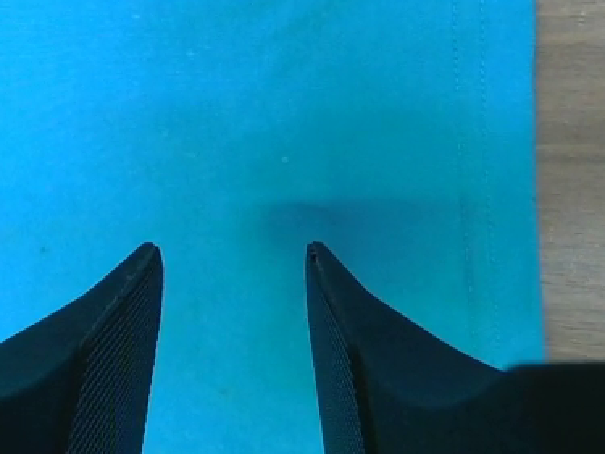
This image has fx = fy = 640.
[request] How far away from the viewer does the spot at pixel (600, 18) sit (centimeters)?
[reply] 14.6
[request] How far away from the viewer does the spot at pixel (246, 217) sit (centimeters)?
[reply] 18.1
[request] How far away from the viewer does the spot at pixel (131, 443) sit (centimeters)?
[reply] 11.3
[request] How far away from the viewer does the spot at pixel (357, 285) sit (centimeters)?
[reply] 11.7
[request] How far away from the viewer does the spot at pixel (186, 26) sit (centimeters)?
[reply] 16.7
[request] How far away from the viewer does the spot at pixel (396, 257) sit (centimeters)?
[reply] 17.5
